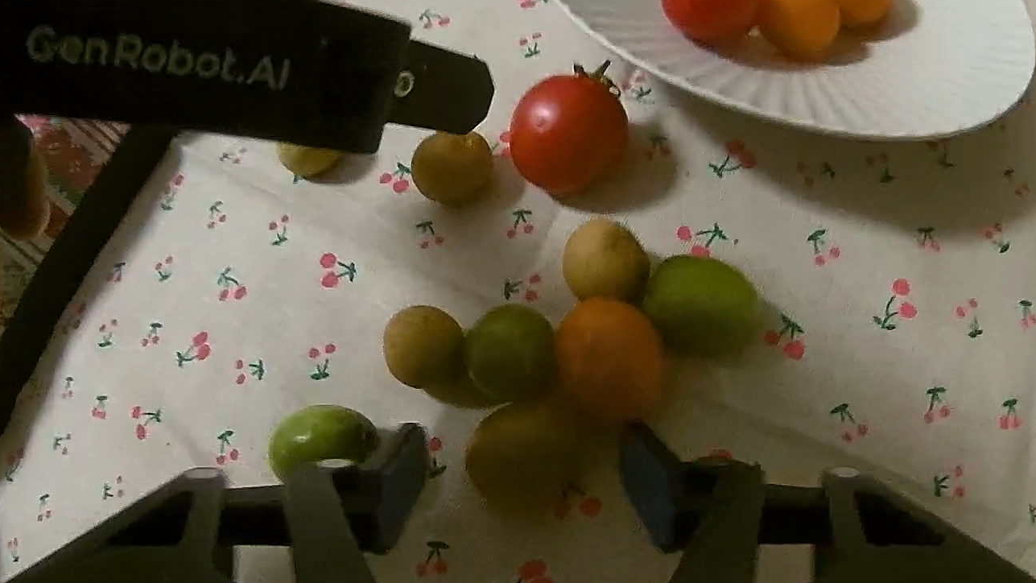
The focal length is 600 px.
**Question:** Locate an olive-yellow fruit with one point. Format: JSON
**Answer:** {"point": [522, 459]}

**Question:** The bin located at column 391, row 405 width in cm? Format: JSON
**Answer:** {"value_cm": null}

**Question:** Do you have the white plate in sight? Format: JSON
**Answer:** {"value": true}

